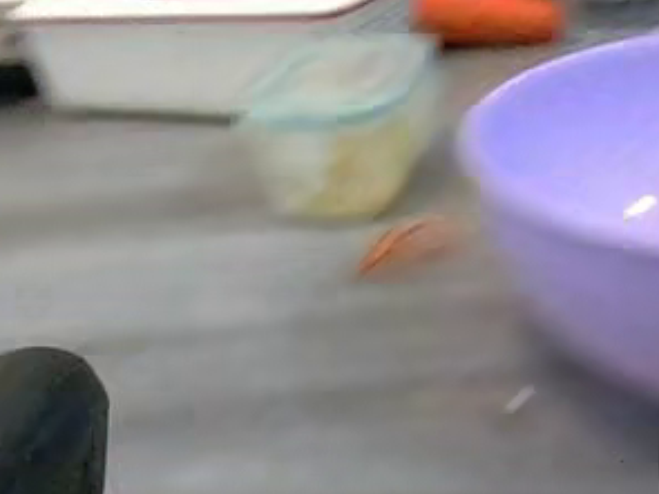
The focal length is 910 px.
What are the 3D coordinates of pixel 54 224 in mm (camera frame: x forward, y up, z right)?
(400, 9, -118)

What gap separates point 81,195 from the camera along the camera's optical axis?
42.6 cm

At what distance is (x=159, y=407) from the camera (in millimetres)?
263

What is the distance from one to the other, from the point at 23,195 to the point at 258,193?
0.398 ft

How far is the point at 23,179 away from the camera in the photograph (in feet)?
1.51

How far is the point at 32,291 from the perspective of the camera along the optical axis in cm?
34.4

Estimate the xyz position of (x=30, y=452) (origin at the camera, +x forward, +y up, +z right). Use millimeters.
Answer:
(78, -18, -26)

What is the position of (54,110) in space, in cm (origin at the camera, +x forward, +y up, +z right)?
(56.5, 8.0, -16.5)

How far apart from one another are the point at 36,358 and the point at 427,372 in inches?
6.95

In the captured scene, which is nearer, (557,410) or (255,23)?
(557,410)

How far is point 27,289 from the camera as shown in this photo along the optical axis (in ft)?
1.14

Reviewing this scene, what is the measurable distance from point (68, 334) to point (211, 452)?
9.4cm

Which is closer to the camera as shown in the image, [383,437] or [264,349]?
[383,437]

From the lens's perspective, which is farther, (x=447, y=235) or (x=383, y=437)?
(x=447, y=235)

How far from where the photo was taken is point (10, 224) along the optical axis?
40.8cm

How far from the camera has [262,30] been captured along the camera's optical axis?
1.442ft

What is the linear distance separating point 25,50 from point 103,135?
11.8 cm

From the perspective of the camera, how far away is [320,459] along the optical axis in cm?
23.1

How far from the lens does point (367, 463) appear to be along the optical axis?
0.744 ft

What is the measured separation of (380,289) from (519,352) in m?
0.06

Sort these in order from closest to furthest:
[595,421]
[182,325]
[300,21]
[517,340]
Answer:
[595,421] < [517,340] < [182,325] < [300,21]

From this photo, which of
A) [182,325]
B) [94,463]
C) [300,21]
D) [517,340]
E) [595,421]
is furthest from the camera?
[300,21]

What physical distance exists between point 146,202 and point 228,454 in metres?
0.19
